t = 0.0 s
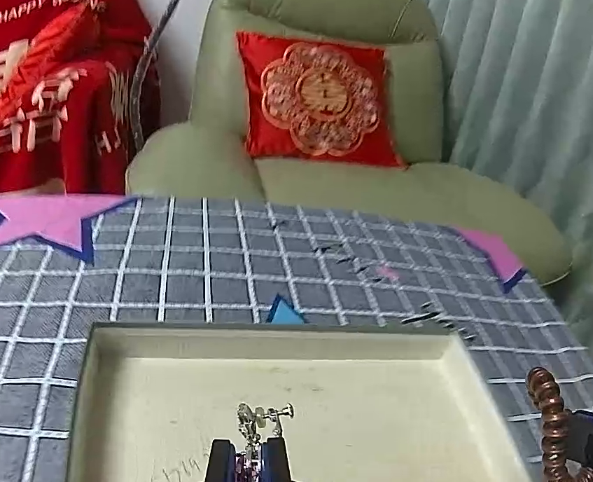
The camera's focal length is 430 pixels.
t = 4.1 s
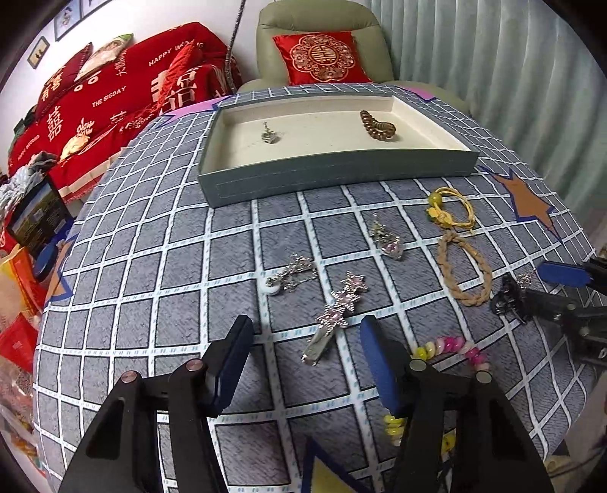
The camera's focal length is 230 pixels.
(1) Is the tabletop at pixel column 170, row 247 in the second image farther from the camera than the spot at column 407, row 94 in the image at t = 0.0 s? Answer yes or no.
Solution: No.
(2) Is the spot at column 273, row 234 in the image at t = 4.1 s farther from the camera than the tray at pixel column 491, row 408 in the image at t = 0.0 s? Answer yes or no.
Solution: No.
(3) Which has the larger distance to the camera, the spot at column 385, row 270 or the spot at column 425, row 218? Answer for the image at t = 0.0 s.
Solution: The spot at column 425, row 218.
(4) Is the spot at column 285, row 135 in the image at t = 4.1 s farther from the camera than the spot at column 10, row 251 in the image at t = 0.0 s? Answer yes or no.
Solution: No.
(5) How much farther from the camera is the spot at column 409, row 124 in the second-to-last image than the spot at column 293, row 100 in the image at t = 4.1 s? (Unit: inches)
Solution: 37.1 in.
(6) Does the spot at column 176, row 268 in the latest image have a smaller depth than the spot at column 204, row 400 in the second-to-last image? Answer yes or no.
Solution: Yes.
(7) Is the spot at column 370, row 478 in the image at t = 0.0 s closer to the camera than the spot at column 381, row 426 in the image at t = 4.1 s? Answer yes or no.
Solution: No.
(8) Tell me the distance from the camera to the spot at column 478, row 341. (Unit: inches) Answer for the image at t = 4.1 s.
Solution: 4.5 in.
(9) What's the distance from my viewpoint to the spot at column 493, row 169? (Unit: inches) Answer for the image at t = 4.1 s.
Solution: 9.4 in.
